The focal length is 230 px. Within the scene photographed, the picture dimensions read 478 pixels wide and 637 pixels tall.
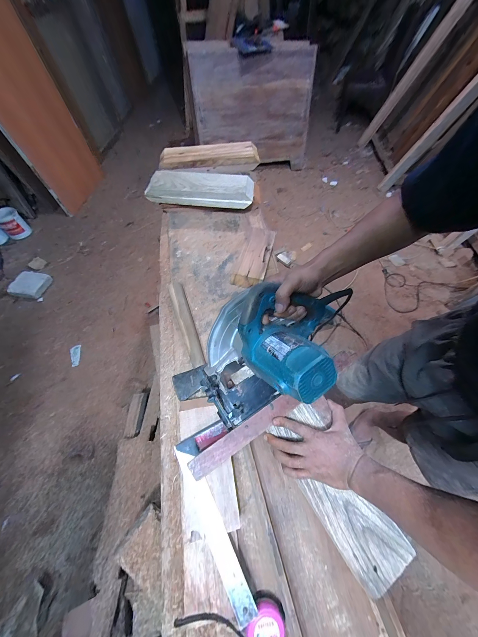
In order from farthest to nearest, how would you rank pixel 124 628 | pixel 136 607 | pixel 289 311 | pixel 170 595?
1. pixel 124 628
2. pixel 136 607
3. pixel 170 595
4. pixel 289 311

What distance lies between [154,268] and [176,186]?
125.3 centimetres

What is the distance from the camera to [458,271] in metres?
1.777

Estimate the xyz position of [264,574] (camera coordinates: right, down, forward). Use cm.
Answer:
(5.0, 50.7, 45.9)

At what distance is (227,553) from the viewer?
428mm

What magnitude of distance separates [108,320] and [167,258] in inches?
45.33

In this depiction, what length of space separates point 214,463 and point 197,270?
0.590m

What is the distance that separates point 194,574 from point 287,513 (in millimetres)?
203

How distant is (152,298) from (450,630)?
2.176 meters

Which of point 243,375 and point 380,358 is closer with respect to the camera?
point 243,375

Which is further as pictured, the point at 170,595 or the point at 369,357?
the point at 369,357

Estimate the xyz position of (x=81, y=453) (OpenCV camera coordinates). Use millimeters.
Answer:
(-890, 761, 1312)

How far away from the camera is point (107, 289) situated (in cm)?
182.6

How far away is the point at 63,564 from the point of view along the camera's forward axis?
42.17 inches

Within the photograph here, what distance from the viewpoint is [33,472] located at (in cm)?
126.0

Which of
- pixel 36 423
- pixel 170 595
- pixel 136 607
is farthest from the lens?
pixel 36 423

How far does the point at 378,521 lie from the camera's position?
0.409 metres

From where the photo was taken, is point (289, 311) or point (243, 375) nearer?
point (289, 311)

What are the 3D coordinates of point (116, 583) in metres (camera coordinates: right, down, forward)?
(-0.386, 0.831, 0.729)

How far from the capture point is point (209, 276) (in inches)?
31.51

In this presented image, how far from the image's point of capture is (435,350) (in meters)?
0.496

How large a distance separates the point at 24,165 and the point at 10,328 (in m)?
1.373

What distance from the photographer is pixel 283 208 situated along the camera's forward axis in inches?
88.08
